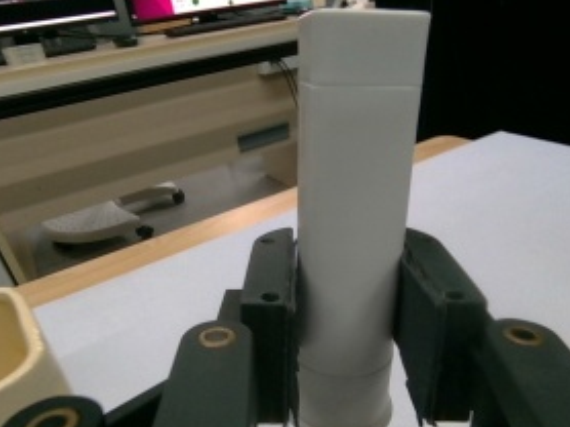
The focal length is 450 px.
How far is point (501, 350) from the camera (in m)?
0.066
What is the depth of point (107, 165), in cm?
134.8
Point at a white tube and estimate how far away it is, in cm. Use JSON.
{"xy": [359, 46], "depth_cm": 7.6}
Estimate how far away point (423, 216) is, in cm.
44.7
